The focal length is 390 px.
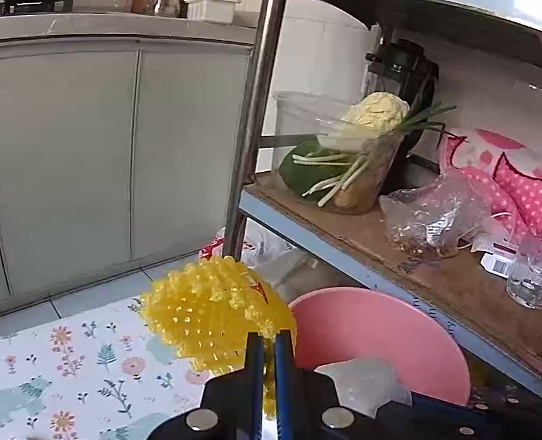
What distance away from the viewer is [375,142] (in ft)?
1.816

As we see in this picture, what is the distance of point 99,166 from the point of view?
3.093 feet

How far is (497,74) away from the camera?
0.663 metres

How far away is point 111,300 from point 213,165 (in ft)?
1.717

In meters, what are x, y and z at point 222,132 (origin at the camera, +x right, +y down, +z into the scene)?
(-0.149, -0.272, 1.194)

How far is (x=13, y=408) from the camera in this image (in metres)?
0.244

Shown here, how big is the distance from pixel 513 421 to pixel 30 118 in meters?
0.966

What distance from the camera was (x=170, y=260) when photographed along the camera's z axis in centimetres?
128.7

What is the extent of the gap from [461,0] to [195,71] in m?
0.810

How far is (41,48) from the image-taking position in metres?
0.701

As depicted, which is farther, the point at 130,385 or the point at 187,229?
the point at 187,229

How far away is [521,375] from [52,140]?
101.2 cm

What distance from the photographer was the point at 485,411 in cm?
16.0

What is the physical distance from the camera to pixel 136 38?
2.818 ft

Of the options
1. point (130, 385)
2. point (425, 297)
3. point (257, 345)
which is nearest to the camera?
point (257, 345)

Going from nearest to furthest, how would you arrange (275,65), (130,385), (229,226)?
1. (130,385)
2. (229,226)
3. (275,65)

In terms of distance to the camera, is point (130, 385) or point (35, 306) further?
point (35, 306)

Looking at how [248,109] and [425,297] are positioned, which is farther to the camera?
[248,109]

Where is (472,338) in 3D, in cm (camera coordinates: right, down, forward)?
(24.8, 14.2, 41.8)

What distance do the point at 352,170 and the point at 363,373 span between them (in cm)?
43.0

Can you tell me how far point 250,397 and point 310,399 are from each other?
15 millimetres

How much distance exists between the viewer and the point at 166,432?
2.76 inches

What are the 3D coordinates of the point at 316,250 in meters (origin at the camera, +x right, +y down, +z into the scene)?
(0.068, 0.045, 0.577)
